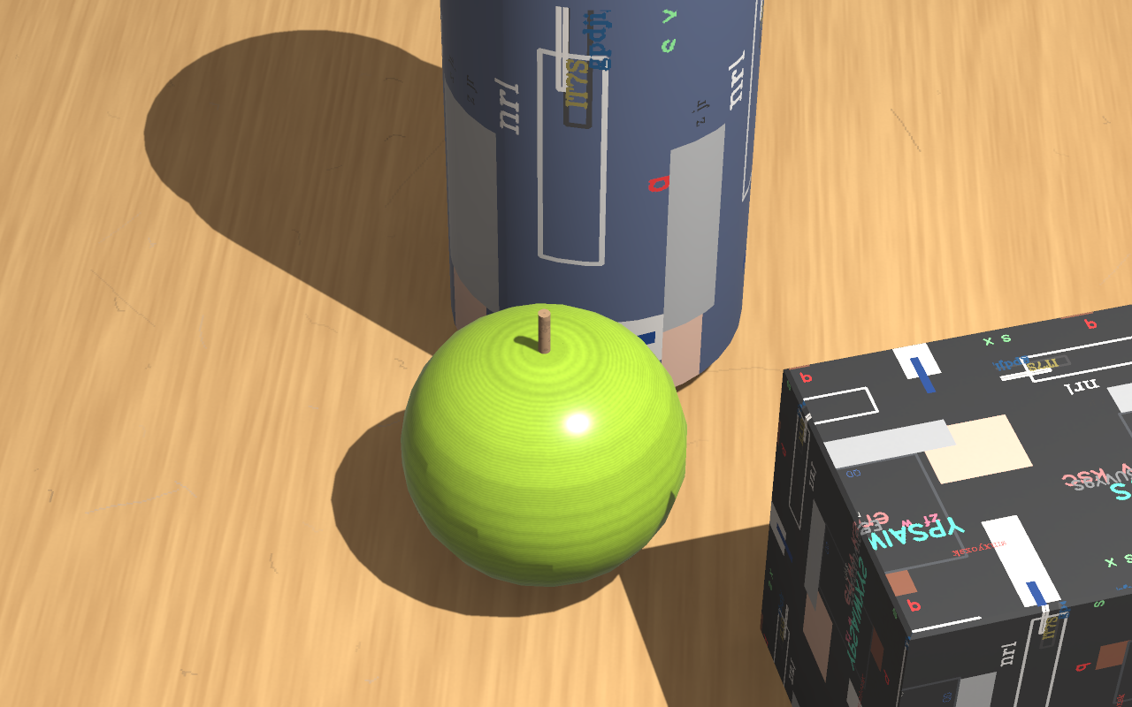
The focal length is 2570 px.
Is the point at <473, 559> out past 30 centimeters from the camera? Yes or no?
Yes.
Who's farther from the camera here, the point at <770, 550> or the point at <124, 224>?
The point at <124, 224>.
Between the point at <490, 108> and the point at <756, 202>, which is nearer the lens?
The point at <490, 108>.
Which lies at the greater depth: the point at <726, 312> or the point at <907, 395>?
The point at <726, 312>.
